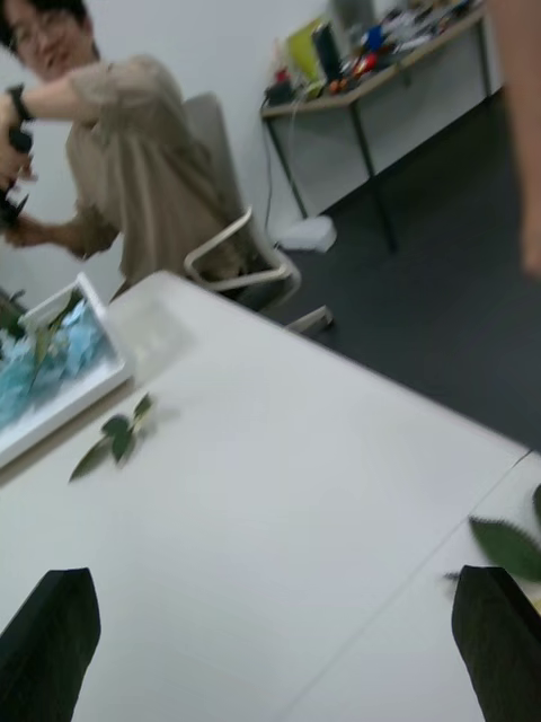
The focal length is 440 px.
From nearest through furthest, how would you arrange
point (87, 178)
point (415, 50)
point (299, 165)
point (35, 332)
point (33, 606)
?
1. point (33, 606)
2. point (35, 332)
3. point (87, 178)
4. point (415, 50)
5. point (299, 165)

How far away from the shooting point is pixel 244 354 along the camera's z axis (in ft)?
2.03

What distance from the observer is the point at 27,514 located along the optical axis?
0.56 m

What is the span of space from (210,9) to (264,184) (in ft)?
2.77

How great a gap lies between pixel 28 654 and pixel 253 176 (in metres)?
2.68

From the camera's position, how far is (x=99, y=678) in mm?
360

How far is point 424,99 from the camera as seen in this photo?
9.145 ft

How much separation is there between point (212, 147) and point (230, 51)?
1.50 m

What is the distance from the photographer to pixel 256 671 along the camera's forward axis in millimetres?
314

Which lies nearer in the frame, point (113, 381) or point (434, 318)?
point (113, 381)

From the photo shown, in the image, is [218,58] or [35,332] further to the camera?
[218,58]

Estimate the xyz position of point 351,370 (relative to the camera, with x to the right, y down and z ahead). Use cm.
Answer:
(9.8, 0.9, 50.4)

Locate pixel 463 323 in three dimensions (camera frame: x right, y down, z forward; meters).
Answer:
(0.703, -0.139, 1.560)

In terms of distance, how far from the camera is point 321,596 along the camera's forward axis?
334mm

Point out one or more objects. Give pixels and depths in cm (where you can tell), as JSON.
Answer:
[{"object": "beige shirt", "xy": [132, 170], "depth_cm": 112.6}, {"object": "cluttered desk", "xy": [377, 58]}]

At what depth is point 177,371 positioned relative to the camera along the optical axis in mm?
666

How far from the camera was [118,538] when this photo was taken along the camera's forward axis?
466 mm

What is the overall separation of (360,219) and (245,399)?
2245mm
